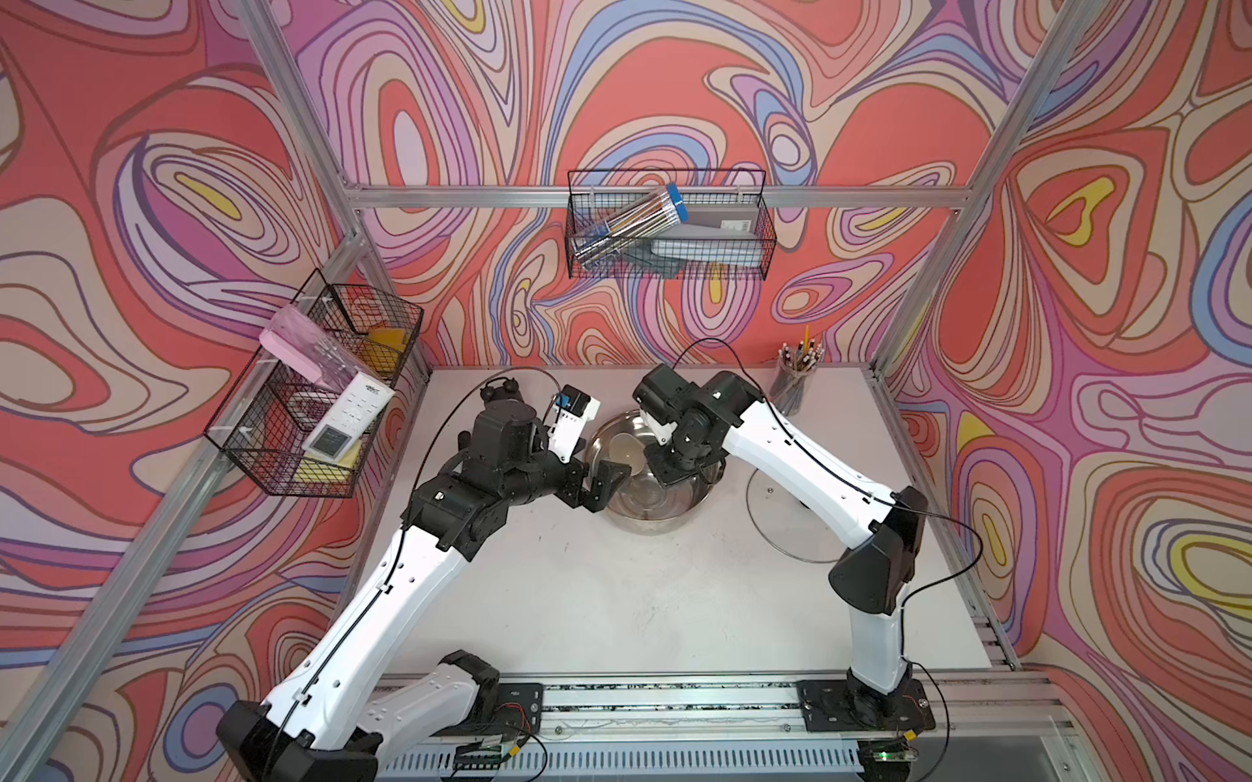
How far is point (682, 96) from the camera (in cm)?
81.2
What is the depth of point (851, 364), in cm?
126.8
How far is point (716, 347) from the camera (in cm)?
122.0
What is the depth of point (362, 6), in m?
0.706
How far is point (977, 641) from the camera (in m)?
0.816
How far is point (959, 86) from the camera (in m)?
0.797
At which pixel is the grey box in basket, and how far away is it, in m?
(713, 234), 0.894 m
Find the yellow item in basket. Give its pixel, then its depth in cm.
(384, 347), 78.9 cm
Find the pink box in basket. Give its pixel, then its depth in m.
(306, 345), 0.732 m
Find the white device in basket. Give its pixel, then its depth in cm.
(344, 427), 70.2 cm
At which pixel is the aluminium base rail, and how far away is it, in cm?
(775, 728), 74.5 cm
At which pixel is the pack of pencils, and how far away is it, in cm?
(646, 218), 79.8 cm
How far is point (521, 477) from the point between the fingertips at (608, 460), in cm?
16.8
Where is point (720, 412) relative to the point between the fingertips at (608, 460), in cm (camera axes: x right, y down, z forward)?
13.3, -7.1, -15.7
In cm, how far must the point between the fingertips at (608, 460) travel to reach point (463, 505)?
26.1
